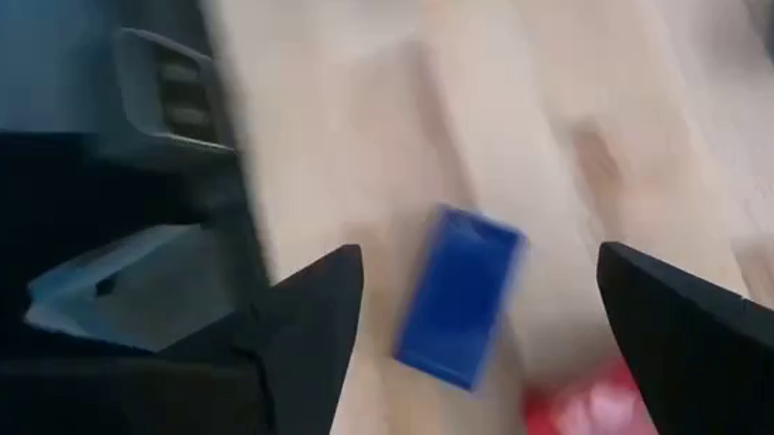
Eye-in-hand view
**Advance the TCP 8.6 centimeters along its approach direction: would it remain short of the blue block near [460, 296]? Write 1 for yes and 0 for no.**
0

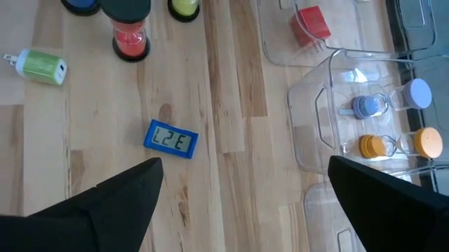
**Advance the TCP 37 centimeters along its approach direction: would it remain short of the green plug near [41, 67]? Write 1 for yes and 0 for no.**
0

